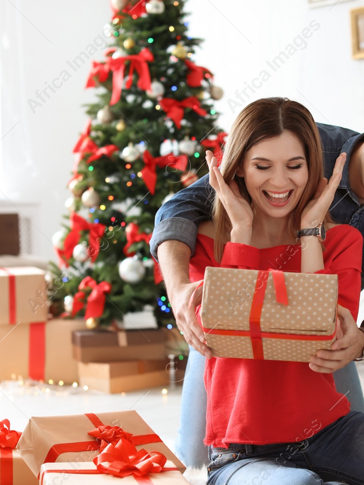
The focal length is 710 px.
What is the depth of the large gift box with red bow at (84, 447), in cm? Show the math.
Edges: (16, 448), (167, 446)
True size ~ 32.3 cm
Apparent size = sqrt((167 - 16)**2 + (448 - 446)**2) = 151 px
Depth = focal length * true size / apparent size = 710 * 32.3 / 151 = 151.9 cm
